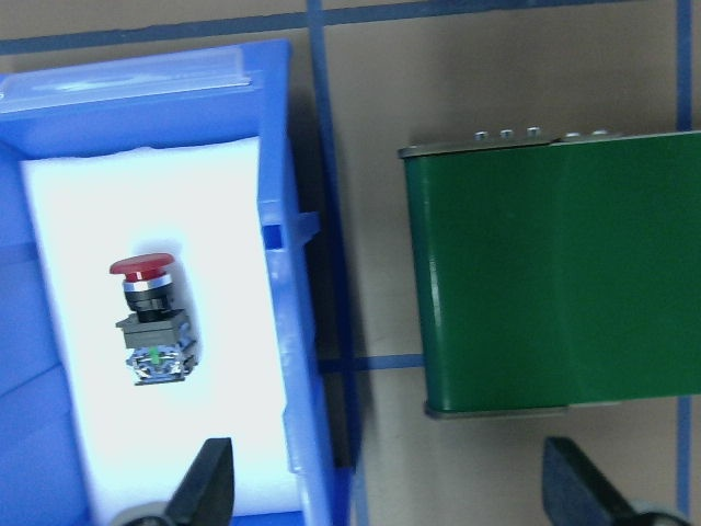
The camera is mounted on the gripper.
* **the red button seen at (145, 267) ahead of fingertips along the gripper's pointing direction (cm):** 14.3
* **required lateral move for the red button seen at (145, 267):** left
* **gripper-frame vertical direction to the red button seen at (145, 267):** up
